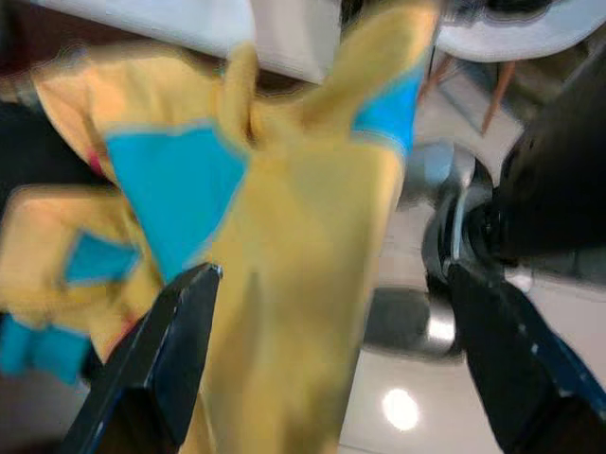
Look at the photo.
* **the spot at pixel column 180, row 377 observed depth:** 7.8 cm
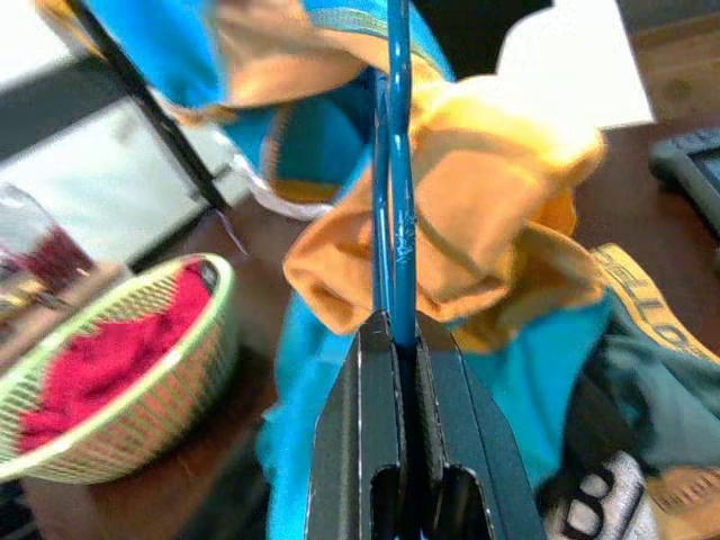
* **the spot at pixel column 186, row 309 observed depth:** 50.1 cm
